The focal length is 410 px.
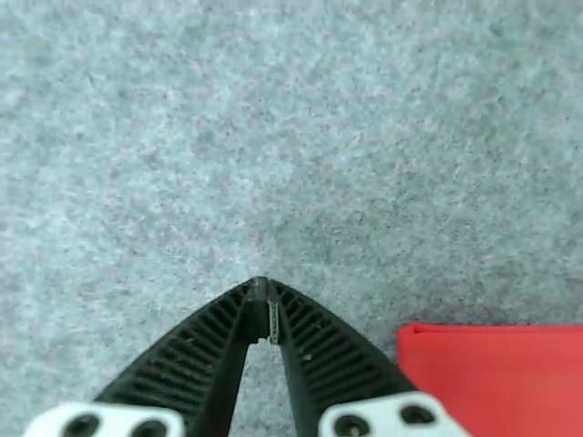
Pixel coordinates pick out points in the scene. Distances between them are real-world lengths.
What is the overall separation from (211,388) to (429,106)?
0.097 metres

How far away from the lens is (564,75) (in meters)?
0.123

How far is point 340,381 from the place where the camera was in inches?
3.36

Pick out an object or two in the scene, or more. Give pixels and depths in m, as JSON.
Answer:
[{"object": "red shirt", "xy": [496, 377], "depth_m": 0.137}]

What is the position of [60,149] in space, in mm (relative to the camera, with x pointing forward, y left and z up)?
(121, 65, 19)

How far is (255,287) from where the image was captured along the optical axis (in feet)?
0.389

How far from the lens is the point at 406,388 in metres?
0.082

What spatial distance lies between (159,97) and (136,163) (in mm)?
20

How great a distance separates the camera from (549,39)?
0.396 feet

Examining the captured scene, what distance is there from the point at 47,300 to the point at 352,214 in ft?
0.326

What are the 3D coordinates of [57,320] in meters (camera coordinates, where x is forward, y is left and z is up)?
(0.132, 0.071, -0.034)

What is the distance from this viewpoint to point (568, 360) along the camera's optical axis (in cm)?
13.9

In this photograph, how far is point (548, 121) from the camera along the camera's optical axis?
126 mm

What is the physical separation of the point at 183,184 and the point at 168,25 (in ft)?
0.146

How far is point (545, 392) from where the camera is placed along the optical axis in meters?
0.142
